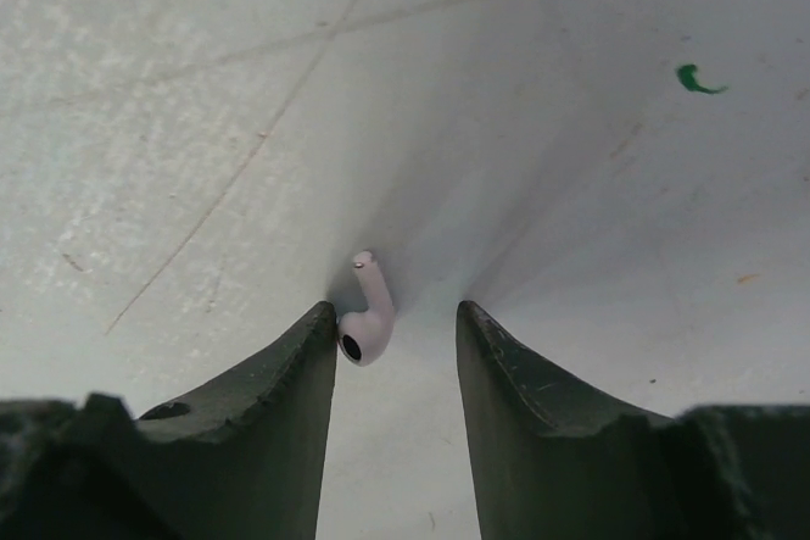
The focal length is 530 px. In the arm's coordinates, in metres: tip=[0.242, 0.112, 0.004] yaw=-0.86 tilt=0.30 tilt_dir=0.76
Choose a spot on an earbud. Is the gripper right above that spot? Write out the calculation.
Earbud: pixel (364, 327)
Where the gripper would land: (393, 311)
Gap right in the image ≈ -0.008 m
Gap up in the image ≈ -0.001 m
Image right, in the arm's axes = (cos(yaw), sin(yaw)) = (cos(-0.86), sin(-0.86)) = (0.652, -0.758)
Image up, in the arm's axes = (-sin(yaw), cos(yaw)) = (0.758, 0.652)
Move = gap right × image right + gap up × image up = -0.008 × (0.652, -0.758) + (-0.001) × (0.758, 0.652) = (-0.006, 0.005) m
Goal = tip + move = (0.242, 0.112) + (-0.006, 0.005) = (0.236, 0.117) m
Distance to move = √((-0.006)² + 0.005²) = 0.008 m
Lined up (within 0.02 m)? 0.008 < 0.02, so yes
